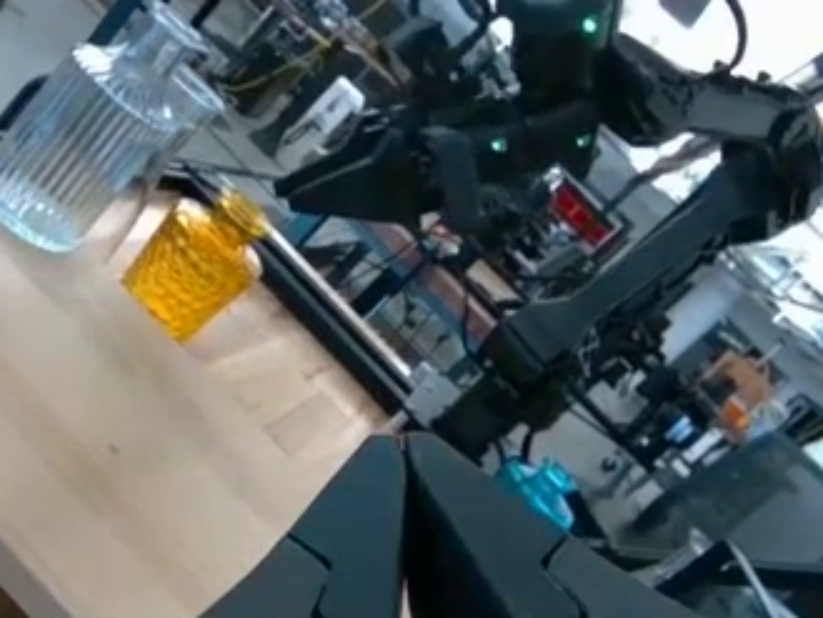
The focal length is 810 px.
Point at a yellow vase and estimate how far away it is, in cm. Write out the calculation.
Location: (193, 271)
Opposite edges: (164, 221), (237, 293)
Apparent span = √((237 − 164)² + (293 − 221)²) = 103 px
True span ≈ 6.6 cm
Distance from the camera = focal length × true span / apparent span = 810 × 6.6 / 103 = 51.9 cm
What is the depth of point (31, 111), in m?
0.391
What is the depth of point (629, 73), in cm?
51.2
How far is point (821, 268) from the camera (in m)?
3.756
